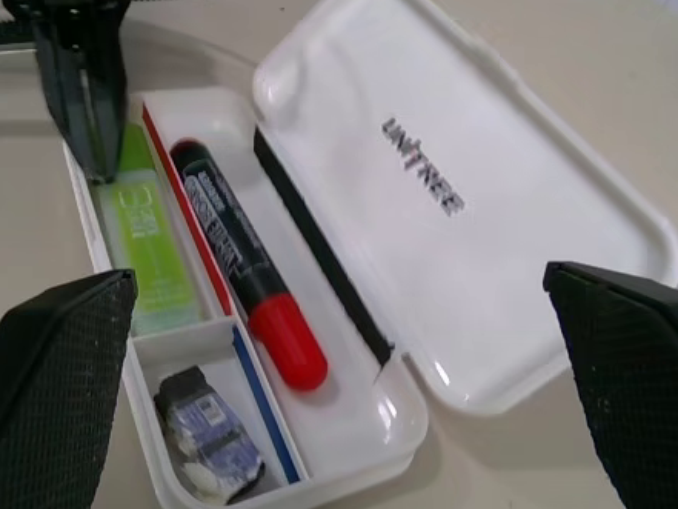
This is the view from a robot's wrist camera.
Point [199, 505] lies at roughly 16.1 centimetres from the camera.
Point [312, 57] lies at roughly 27.9 centimetres from the camera.
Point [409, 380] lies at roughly 20.2 centimetres from the camera.
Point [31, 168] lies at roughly 24.6 centimetres from the camera.
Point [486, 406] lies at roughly 19.0 centimetres from the camera.
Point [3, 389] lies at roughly 6.0 centimetres from the camera.
